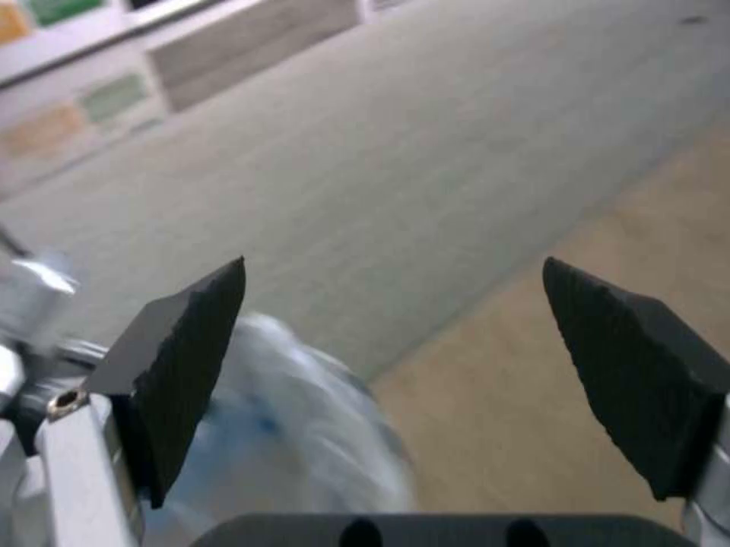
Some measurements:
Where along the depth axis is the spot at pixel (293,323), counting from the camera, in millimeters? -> 849
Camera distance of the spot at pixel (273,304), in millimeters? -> 911
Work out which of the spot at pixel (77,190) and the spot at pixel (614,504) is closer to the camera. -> spot at pixel (614,504)
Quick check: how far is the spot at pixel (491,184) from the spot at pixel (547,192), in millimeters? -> 145
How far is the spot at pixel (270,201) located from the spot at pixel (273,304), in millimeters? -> 440
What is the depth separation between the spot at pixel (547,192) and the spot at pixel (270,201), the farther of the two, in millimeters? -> 344
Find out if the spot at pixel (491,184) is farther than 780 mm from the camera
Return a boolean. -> True
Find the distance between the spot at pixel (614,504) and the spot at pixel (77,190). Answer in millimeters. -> 2308
